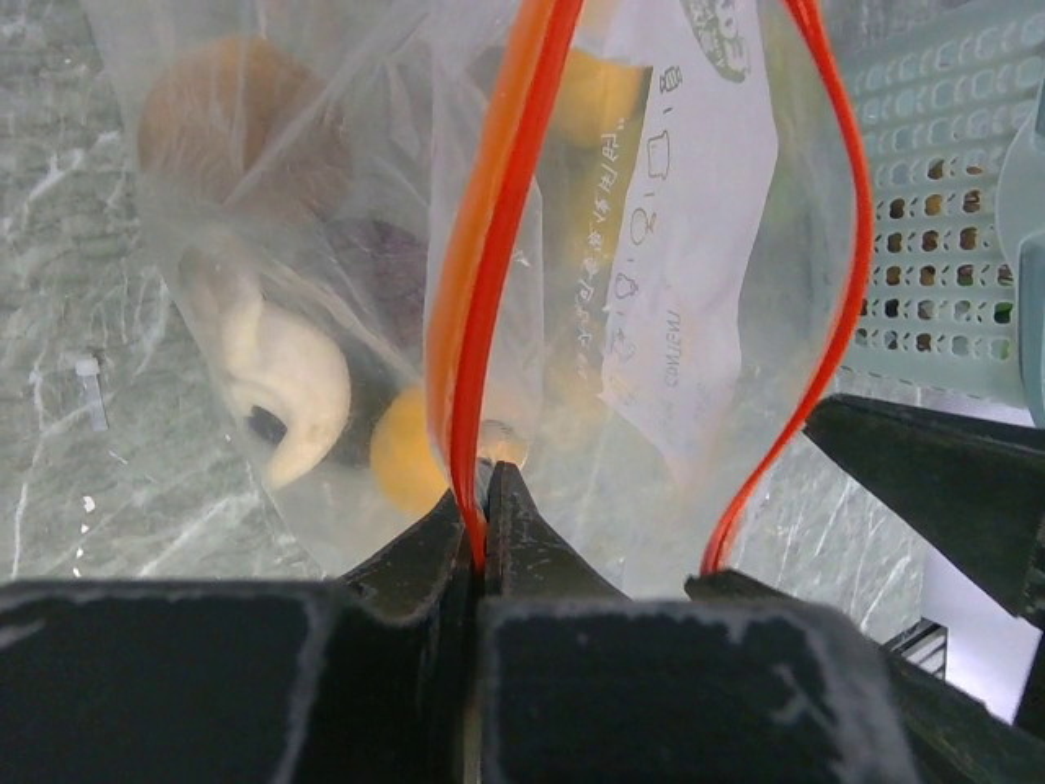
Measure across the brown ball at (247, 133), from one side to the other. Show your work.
True size: about 7.5 cm
Opposite edges: (231, 207), (269, 43)
Apparent size = sqrt((269 - 231)^2 + (207 - 43)^2) = 168 px
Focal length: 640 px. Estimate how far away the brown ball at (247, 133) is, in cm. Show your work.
Distance from the camera = focal length * true size / apparent size = 640 * 7.5 / 168 = 28.6 cm
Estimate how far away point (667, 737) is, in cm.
3.0
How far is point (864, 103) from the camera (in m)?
0.435
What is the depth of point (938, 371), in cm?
41.5
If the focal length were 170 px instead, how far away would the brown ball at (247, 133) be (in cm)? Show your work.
Distance from the camera = focal length * true size / apparent size = 170 * 7.5 / 168 = 7.6 cm
